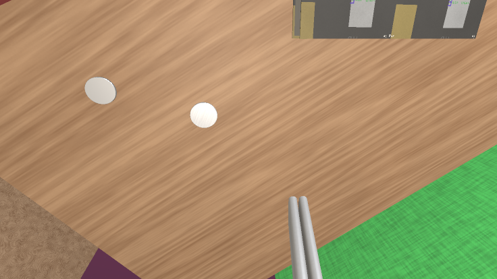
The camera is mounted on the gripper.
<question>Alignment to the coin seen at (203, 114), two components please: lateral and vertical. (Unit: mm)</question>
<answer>67 mm left and 3 mm up.</answer>
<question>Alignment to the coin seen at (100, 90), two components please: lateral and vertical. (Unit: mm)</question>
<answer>136 mm left and 27 mm up.</answer>
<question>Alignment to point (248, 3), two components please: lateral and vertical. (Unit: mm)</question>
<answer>28 mm left and 84 mm up.</answer>
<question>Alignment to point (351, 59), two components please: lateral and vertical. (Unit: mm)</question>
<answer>57 mm right and 43 mm up.</answer>
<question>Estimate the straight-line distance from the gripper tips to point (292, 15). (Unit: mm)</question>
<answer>147 mm.</answer>
